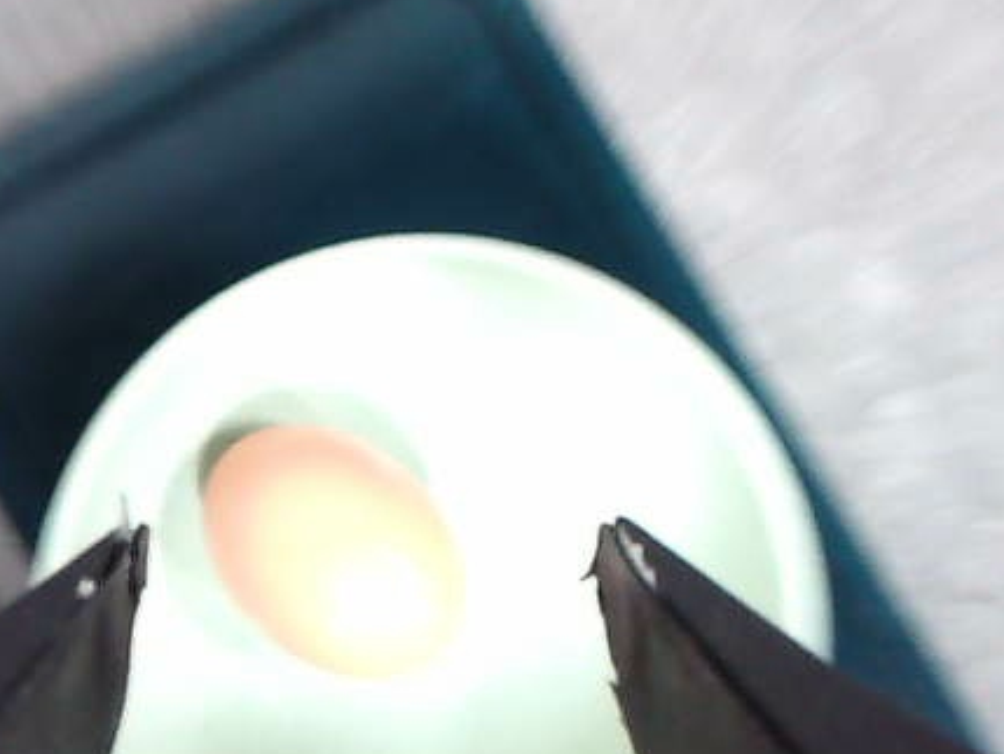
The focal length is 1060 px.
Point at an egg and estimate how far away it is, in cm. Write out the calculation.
Position in the image: (335, 551)
Edge pixels: (231, 444), (438, 651)
Apparent span = sqrt((438 - 231)^2 + (651 - 444)^2) = 293 px
Real span ≈ 6.7 cm
Depth = focal length * real span / apparent span = 1060 * 6.7 / 293 = 24.2 cm
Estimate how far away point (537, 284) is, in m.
0.198
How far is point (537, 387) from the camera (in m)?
0.226
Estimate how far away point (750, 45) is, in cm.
26.4
